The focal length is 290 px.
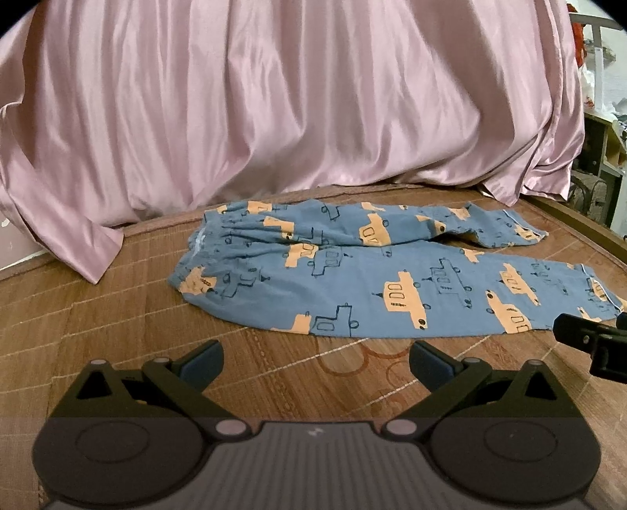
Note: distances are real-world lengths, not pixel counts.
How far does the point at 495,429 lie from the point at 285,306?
227 millimetres

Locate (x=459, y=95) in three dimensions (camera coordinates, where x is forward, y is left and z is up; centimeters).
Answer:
(49.9, -31.6, 39.1)

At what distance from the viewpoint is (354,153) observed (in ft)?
1.869

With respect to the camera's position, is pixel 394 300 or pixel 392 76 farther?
pixel 392 76

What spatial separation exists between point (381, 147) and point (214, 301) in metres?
0.480

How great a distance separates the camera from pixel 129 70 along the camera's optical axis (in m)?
0.308

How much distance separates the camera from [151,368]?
81 millimetres

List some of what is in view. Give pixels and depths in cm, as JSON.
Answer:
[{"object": "brown woven mat", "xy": [118, 326], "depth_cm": 22.3}, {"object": "pink satin sheet", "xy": [274, 110], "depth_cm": 44.0}]

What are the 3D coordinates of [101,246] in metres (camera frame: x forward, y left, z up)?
(0.296, 0.277, 0.031)

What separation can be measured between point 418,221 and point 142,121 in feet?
1.557

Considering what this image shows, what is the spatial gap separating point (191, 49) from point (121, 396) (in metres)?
0.525

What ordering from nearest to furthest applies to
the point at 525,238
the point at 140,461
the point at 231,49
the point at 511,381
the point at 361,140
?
the point at 140,461
the point at 511,381
the point at 231,49
the point at 525,238
the point at 361,140

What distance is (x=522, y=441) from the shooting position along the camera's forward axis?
4.3 centimetres

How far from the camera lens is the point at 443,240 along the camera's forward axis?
1.355ft

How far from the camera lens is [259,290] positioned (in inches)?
11.08

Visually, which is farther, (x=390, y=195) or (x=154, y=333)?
(x=390, y=195)

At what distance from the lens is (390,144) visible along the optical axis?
21.94 inches

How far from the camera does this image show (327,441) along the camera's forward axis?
0.176ft
